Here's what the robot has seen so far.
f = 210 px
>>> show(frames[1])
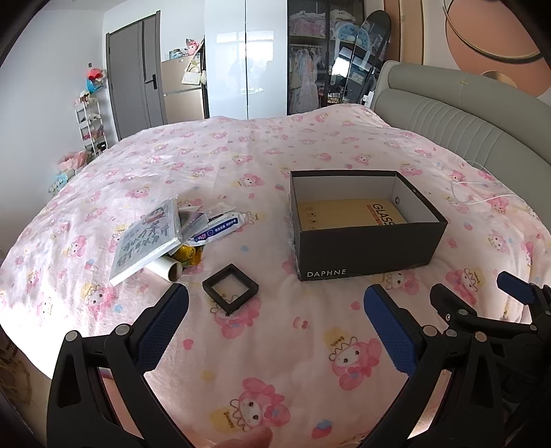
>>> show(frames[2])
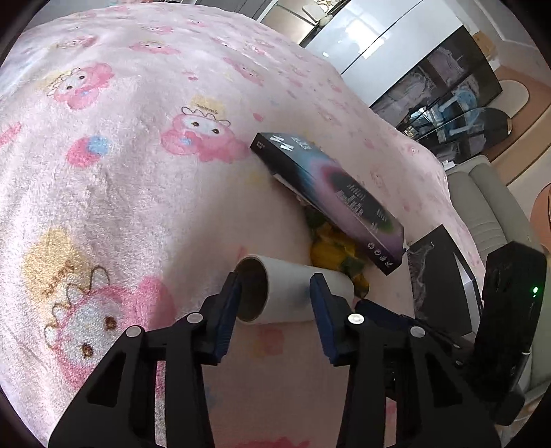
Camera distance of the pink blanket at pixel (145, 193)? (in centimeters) Close to 11.4 cm.
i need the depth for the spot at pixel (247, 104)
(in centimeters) That's 24.1 cm.
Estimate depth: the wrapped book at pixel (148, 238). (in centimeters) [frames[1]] 35.1 cm from the camera.
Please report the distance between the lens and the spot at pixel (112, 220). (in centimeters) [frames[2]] Depth: 9.3 cm.
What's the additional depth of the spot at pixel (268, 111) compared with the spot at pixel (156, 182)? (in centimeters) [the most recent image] By about 14.3 cm.
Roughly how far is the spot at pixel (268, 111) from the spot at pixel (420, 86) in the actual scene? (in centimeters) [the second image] I get 202.3 cm.
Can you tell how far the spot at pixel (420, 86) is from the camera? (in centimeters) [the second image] About 128.3 cm.
